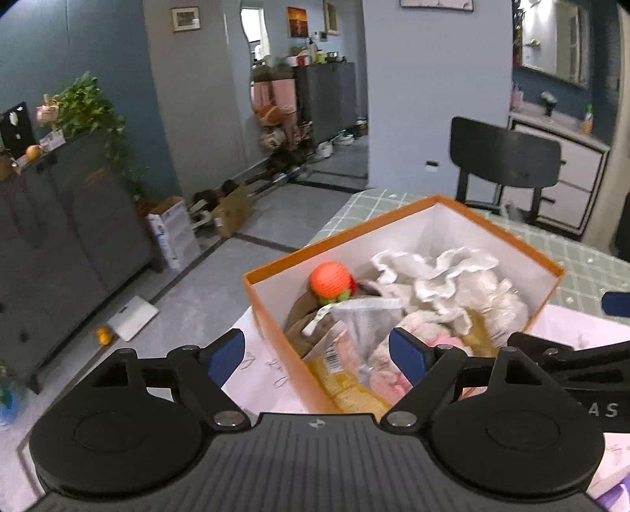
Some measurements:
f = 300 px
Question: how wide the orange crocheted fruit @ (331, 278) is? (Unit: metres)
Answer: 0.042 m

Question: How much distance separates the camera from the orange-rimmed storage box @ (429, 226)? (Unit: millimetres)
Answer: 409 mm

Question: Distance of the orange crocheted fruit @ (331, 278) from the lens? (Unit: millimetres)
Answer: 301 mm

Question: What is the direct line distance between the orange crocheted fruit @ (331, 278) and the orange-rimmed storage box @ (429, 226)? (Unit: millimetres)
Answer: 198 mm

